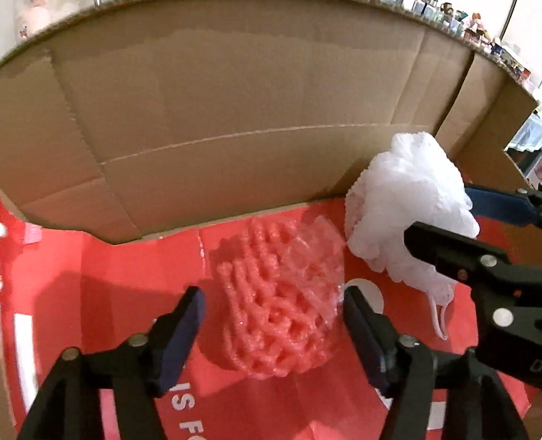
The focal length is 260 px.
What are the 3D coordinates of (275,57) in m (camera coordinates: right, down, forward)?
(0.002, -0.081, 0.108)

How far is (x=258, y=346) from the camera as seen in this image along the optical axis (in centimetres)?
10.0

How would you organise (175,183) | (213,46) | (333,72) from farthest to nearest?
(175,183), (333,72), (213,46)

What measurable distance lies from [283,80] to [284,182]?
7.9 cm

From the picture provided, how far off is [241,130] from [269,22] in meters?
0.065

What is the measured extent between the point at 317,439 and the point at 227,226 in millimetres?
146

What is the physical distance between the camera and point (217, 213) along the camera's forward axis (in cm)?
18.8

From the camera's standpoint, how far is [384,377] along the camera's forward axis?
62 millimetres

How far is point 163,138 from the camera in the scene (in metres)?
0.128

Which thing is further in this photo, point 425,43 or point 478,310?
point 425,43

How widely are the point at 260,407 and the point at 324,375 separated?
40 mm

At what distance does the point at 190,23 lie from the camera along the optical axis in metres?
0.081

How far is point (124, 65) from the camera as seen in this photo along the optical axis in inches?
3.37

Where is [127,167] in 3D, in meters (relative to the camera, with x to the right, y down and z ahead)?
(-0.087, -0.032, 0.134)

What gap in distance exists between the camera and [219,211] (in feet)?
0.613

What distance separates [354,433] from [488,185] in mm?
233

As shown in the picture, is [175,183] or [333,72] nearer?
[333,72]

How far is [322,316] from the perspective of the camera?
0.346 feet

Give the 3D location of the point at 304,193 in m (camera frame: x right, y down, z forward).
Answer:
(0.027, -0.021, 0.199)

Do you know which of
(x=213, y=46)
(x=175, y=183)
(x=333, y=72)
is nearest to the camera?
(x=213, y=46)

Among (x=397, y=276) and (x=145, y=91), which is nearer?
(x=145, y=91)

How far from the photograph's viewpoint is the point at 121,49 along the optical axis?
0.256 feet

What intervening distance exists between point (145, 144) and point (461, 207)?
17.1cm
